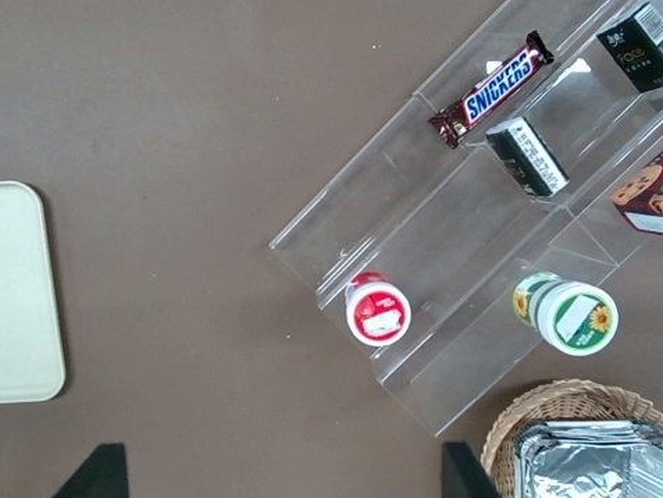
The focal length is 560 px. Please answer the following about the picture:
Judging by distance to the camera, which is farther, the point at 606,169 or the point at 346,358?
the point at 346,358

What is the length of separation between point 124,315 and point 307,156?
0.28 m

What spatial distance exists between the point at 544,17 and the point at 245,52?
31.7 cm

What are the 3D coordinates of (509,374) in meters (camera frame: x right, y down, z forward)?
(0.212, 0.150, 0.659)

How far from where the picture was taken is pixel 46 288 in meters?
0.63

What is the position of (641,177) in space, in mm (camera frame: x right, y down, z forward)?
(269, -62, 487)

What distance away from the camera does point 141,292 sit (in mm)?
632

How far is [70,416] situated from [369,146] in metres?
0.47

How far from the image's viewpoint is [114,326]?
636 millimetres

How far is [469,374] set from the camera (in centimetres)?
60.4

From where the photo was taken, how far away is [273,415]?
2.139 ft

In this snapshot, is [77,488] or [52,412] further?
[52,412]

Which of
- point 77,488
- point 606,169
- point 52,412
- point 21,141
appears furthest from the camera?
point 52,412

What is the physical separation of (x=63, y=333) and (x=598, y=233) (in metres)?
0.61

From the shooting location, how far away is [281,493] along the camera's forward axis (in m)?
0.66

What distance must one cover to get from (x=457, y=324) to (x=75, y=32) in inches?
20.52

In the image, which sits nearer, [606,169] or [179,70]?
[606,169]

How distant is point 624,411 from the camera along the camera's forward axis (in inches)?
24.67

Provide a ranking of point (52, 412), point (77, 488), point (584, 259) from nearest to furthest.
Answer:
point (77, 488)
point (584, 259)
point (52, 412)

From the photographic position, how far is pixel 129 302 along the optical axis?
2.077 ft

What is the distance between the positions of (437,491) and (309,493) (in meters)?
0.15

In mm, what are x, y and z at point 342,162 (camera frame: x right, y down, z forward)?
(12, -96, 613)

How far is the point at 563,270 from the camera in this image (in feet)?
1.86
